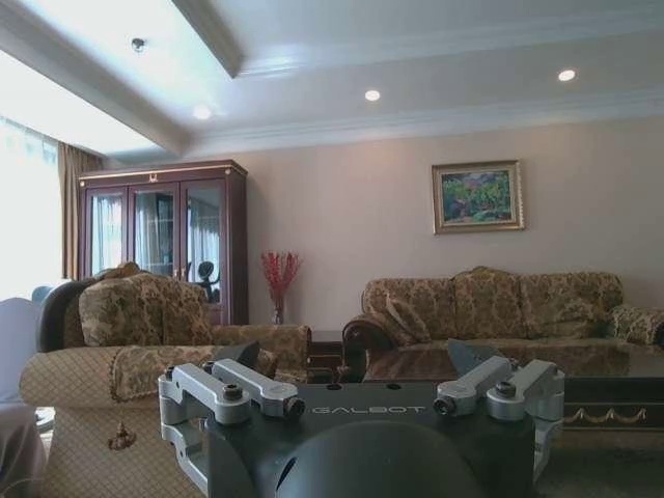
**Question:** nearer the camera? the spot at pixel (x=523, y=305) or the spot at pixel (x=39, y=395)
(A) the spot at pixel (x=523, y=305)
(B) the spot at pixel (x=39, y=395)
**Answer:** (B) the spot at pixel (x=39, y=395)

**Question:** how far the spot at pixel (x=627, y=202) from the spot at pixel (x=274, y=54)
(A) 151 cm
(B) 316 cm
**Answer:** (B) 316 cm

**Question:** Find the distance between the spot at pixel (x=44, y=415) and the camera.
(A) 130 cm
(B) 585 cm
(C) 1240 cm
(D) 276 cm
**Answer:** (D) 276 cm

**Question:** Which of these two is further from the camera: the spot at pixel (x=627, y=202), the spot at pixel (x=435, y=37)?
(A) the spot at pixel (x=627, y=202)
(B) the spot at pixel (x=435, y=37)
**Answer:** (A) the spot at pixel (x=627, y=202)

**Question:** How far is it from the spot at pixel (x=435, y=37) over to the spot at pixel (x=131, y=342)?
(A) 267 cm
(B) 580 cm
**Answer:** (A) 267 cm

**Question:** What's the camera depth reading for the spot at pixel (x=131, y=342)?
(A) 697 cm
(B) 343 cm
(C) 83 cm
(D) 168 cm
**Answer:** (D) 168 cm

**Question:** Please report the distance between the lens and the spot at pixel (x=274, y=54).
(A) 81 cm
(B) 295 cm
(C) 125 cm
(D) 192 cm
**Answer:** (B) 295 cm

